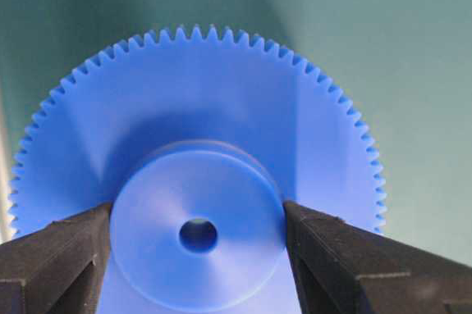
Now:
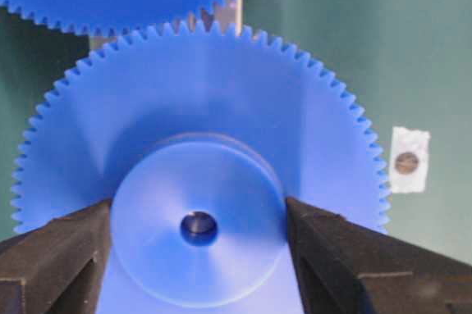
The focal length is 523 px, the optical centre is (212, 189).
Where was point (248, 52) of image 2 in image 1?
moved
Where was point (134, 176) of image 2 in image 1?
moved
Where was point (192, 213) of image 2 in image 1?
moved
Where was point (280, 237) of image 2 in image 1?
moved
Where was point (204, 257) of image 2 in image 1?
moved
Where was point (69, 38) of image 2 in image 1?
out of view
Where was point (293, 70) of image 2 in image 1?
moved
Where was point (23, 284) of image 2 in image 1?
on the gripper
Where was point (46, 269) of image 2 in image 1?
on the gripper
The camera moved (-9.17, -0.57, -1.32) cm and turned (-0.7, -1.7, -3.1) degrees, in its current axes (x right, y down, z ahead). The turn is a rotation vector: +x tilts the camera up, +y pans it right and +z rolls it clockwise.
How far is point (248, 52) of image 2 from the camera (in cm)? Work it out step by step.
Match in image 1: it moved, so can't triangulate
Estimated depth ≈ 15.7 cm
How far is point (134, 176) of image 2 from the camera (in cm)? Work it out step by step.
Match in image 1: it moved, so can't triangulate
Estimated depth ≈ 15.4 cm
